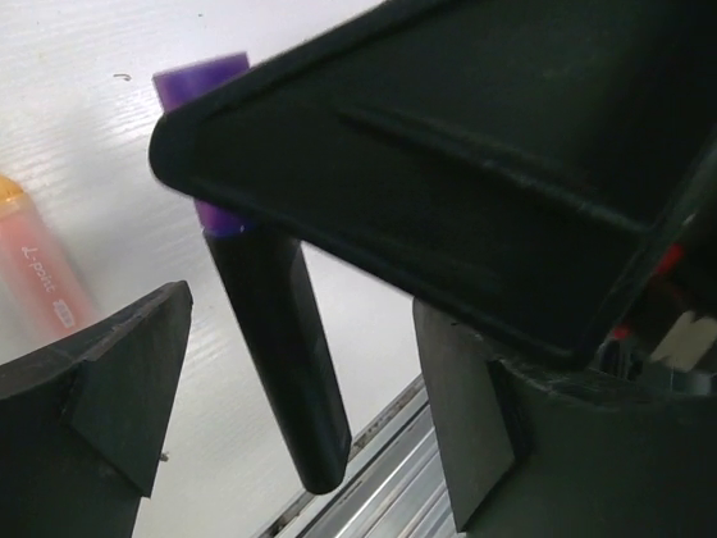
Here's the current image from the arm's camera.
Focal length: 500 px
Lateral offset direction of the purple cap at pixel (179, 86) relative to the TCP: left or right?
left

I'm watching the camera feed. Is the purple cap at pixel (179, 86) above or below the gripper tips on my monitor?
above

